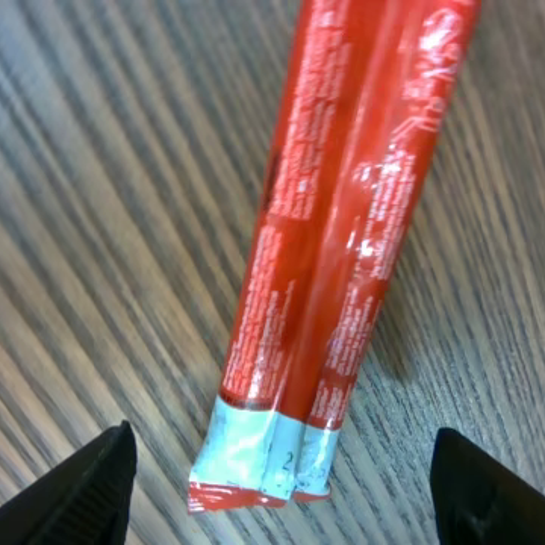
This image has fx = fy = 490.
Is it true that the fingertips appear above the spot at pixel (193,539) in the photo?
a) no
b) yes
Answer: b) yes
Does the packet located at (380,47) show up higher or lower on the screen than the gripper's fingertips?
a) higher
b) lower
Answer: a) higher
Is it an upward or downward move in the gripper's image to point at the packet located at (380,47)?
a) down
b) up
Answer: b) up
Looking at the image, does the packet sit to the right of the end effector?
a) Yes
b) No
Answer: a) Yes
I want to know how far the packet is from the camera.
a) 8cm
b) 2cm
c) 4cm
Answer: a) 8cm
